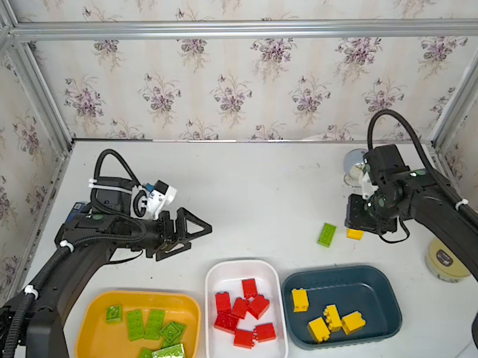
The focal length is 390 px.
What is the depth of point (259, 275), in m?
0.91
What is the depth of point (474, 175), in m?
1.14
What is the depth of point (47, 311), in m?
0.45
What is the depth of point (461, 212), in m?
0.56
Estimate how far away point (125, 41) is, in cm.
107.0
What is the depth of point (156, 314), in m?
0.87
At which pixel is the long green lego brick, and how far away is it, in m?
(135, 318), 0.866 m
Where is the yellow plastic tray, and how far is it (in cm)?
(103, 346), 83.3 cm
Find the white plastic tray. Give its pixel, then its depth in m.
(246, 298), 0.899 m
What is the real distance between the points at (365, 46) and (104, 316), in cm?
94.5
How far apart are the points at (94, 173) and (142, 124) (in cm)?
55.7
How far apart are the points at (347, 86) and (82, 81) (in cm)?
77.2
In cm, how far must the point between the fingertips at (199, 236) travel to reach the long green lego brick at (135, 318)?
24.2
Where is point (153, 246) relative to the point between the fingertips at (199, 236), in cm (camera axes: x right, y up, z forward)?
-7.9, -0.9, -7.3
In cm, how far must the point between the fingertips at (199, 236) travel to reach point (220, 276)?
13.8
